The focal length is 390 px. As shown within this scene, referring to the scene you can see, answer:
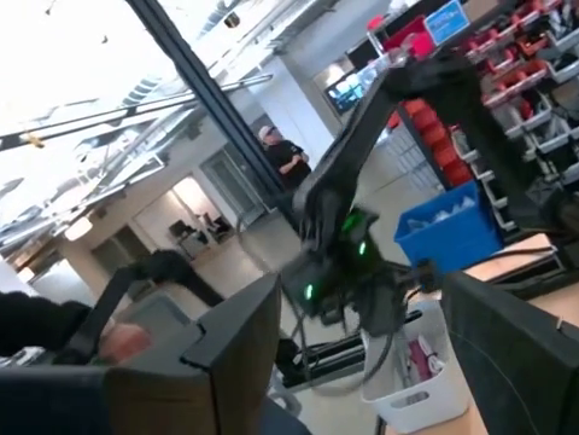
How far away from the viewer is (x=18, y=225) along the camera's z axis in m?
4.83

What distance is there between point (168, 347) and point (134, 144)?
5449 millimetres

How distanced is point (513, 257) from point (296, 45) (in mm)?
5018

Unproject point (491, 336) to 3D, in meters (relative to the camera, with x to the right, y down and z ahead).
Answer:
(0.041, 0.024, 0.076)

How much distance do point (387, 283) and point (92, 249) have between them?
530.9 centimetres

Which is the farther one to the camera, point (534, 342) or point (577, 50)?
point (577, 50)

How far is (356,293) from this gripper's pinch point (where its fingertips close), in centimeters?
40.1

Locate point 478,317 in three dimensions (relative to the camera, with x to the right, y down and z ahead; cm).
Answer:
(4.1, 2.2, 8.1)

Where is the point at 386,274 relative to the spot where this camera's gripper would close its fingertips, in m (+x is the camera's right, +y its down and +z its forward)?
(0.106, 0.055, 0.388)

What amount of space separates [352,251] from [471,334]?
1.296 ft

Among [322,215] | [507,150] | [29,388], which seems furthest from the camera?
[507,150]

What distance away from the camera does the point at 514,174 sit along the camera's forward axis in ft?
1.78

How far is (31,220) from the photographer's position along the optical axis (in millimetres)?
4869

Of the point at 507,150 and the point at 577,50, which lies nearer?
the point at 507,150

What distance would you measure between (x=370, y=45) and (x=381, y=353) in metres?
3.84

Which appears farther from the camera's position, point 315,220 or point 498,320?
point 315,220

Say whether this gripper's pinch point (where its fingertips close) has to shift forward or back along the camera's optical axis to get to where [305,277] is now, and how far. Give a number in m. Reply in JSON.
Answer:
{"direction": "forward", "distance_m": 0.356}

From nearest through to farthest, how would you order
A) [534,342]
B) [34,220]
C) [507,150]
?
[534,342]
[507,150]
[34,220]

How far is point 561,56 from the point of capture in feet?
5.75

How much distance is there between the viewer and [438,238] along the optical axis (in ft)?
7.08

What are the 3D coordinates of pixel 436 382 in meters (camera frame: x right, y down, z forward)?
(0.195, 0.219, 0.500)

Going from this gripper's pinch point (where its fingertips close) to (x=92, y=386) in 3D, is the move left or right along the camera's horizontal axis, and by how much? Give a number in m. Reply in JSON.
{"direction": "left", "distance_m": 0.038}

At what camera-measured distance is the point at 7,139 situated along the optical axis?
2780 millimetres

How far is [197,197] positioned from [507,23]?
419.5 cm

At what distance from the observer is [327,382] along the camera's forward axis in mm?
813

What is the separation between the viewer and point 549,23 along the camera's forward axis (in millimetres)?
1730

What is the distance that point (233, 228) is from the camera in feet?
17.44
